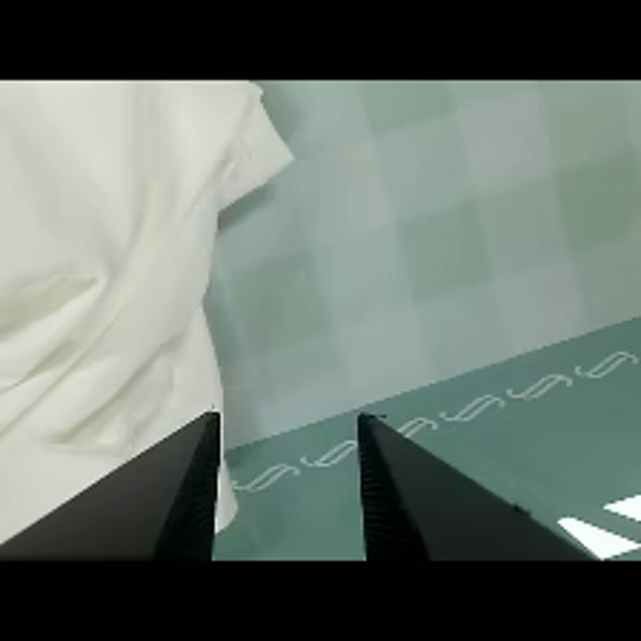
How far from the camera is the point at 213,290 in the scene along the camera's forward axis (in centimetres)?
30.1

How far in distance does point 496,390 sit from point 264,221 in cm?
13.6

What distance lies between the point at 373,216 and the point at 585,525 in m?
0.19

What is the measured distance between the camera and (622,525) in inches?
13.70

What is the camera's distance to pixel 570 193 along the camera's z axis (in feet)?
1.03

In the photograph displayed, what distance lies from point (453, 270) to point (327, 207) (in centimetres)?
6.5

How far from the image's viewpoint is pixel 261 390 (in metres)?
0.31

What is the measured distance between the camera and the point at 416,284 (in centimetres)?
31.2

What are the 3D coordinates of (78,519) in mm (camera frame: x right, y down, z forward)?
(-23, 20, 72)

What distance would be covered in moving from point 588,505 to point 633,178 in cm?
16.0

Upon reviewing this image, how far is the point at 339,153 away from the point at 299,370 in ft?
0.32

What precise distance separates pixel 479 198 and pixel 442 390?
0.294 feet

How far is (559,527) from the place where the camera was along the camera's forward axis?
0.34m

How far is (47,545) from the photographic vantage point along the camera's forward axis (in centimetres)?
6.7

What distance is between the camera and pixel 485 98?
30.1cm

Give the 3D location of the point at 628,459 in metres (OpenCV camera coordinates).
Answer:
(0.164, 0.064, 0.343)

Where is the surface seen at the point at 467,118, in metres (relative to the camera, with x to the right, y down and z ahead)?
(0.074, -0.093, 0.301)

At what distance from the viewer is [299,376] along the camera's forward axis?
1.026 feet
